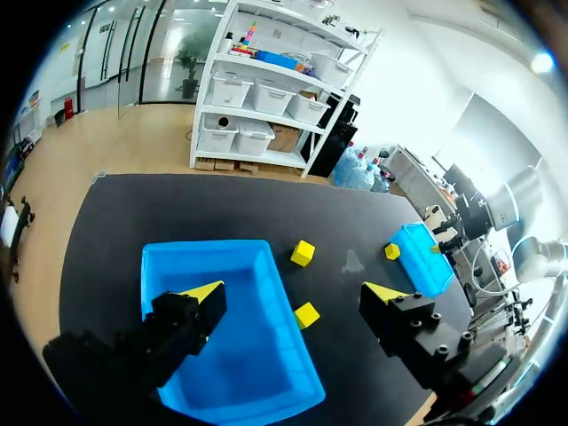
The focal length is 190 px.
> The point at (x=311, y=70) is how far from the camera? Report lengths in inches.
The depth is 47.0 inches.
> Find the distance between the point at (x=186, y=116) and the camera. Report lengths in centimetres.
I'd say 190.8 centimetres.
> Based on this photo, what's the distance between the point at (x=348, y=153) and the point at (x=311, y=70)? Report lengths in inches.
It comes to 38.1 inches.
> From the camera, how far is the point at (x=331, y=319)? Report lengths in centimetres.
28.0 centimetres, roughly.
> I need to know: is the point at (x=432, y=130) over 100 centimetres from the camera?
Yes.
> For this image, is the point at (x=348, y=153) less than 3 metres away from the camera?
Yes.
